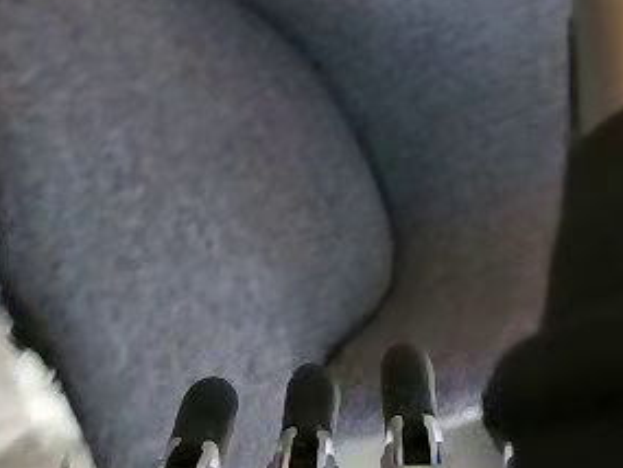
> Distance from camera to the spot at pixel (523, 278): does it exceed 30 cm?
yes
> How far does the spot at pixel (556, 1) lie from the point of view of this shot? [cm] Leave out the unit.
88.5
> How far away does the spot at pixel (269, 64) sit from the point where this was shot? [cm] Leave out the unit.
82.4
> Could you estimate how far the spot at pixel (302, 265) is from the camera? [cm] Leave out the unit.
68.0
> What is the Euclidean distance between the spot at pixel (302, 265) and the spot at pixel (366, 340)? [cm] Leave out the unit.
10.5
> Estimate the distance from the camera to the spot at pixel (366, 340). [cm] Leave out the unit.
69.9
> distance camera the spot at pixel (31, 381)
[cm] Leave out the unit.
44.8
